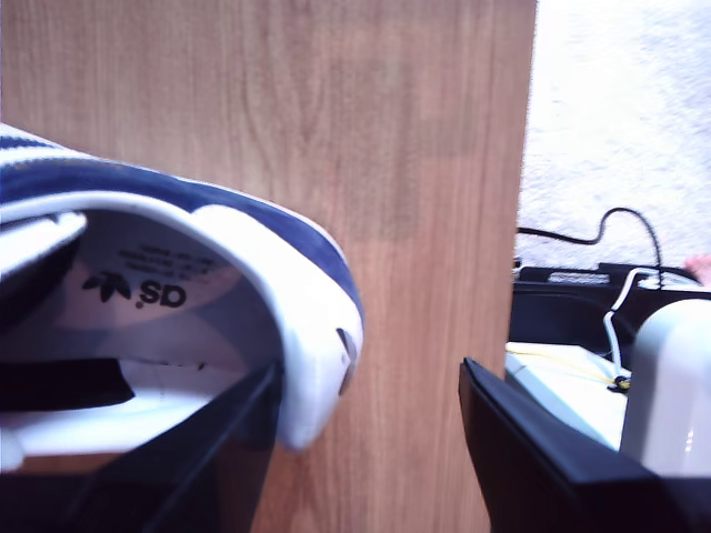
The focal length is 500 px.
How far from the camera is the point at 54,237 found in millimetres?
113

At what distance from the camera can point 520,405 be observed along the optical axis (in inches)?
4.02

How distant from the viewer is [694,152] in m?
1.286

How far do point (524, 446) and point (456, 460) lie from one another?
16.0 cm

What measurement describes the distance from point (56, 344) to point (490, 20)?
0.209m

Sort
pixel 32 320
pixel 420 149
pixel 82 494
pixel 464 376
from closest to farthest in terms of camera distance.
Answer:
pixel 82 494 < pixel 464 376 < pixel 32 320 < pixel 420 149

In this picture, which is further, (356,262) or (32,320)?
(356,262)

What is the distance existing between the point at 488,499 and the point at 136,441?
105 millimetres

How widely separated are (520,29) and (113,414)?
209 mm

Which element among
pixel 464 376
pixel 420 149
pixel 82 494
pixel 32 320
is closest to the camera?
pixel 82 494

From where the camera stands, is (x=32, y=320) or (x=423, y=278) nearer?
(x=32, y=320)

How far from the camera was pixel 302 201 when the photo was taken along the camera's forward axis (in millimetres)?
215

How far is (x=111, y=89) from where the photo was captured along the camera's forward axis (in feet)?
0.665

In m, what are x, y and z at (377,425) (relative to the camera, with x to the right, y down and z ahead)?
(0.007, 0.074, 0.233)

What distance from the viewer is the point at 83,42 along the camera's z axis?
19.9 centimetres

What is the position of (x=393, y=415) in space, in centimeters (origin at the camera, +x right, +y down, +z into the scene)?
(1.5, 6.9, 23.3)

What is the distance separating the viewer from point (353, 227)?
218 mm

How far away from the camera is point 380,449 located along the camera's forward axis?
0.772 feet

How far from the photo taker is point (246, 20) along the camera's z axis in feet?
0.662

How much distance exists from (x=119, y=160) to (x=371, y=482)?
0.180 metres

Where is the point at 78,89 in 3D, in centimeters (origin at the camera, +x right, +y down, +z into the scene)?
(-11.3, -7.1, 20.2)

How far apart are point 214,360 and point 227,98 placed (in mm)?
105

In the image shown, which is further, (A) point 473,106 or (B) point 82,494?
(A) point 473,106
